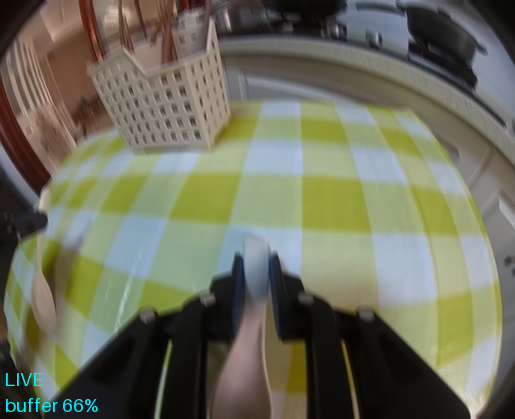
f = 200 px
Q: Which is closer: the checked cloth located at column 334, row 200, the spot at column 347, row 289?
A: The spot at column 347, row 289.
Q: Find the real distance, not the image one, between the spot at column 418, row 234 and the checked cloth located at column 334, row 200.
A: Approx. 84 mm.
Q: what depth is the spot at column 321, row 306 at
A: Approx. 73 mm.
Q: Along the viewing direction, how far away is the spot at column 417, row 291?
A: Approx. 101 mm.
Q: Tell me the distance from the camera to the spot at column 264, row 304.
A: Approx. 114 mm.
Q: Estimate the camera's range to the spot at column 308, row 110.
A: Approx. 253 mm.
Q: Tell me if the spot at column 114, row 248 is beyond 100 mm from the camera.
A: Yep.
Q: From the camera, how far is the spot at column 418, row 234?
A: Approx. 126 mm.
